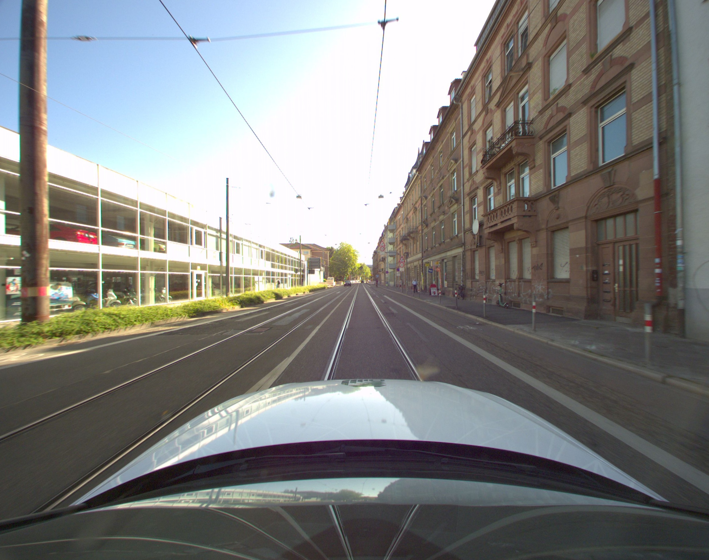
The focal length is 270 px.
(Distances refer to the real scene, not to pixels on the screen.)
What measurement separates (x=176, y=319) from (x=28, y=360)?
569 centimetres

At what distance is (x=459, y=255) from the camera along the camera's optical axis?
2017 cm

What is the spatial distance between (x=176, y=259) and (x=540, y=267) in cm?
2092

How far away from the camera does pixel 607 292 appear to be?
861cm

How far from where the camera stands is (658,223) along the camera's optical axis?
676cm

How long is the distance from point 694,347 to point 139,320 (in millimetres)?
15489

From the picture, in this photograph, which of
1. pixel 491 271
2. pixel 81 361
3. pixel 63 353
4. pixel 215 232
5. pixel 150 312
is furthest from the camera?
pixel 215 232

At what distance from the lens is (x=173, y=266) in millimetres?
19024

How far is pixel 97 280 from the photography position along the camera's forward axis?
12.6 metres

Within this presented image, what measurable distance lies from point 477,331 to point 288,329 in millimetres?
5845

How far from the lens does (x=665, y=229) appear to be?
6641 mm

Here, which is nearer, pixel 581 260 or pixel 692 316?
pixel 692 316

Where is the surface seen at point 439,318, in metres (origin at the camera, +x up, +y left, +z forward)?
(-1.60, -3.25, 10.72)

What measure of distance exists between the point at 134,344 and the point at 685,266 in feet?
44.0

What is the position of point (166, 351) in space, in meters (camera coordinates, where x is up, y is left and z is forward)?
(-1.58, 4.26, 5.85)

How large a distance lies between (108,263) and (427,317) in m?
16.9

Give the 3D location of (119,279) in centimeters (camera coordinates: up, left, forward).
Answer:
(-18, 3266, 3618)

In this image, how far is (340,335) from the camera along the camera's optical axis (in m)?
7.23

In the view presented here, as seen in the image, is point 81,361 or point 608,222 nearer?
point 81,361

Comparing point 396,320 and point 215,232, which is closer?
point 396,320

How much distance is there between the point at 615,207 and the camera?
26.0 feet

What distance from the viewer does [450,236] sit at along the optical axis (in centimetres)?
2212

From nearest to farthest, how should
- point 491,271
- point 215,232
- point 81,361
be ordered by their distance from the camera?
point 81,361, point 491,271, point 215,232
